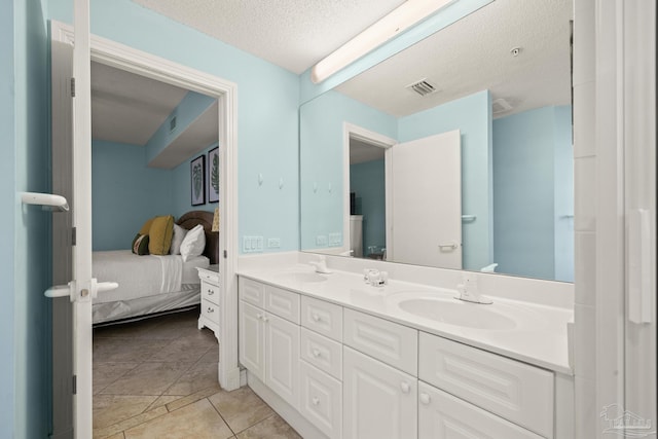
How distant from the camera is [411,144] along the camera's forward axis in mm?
1613

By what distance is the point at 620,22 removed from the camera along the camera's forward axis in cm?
50

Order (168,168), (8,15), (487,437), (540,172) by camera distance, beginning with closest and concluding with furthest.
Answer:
(8,15)
(487,437)
(540,172)
(168,168)

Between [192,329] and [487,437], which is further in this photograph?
[192,329]

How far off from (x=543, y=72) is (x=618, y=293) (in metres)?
1.07

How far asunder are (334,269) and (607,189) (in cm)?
163

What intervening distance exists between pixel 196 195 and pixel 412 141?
3728 mm

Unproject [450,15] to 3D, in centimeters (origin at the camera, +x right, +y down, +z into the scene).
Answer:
(61, -103, 142)

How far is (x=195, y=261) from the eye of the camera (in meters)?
3.40

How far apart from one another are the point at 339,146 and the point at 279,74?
79 cm

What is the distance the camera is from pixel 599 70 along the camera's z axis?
54 cm

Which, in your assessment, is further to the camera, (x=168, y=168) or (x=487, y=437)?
(x=168, y=168)

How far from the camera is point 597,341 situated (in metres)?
0.54

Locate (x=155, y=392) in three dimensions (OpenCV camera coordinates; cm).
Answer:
(-116, 116, 188)

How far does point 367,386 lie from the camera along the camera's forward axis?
1089 millimetres

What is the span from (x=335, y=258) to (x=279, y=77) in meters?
1.50

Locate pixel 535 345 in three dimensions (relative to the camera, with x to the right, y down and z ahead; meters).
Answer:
(0.56, 0.34, 0.76)

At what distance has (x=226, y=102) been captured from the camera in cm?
195

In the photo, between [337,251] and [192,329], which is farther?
[192,329]

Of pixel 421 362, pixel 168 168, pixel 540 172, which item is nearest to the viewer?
pixel 421 362

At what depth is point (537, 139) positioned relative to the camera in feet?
3.97

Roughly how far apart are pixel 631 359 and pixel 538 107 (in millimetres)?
1070

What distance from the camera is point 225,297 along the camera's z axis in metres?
1.93
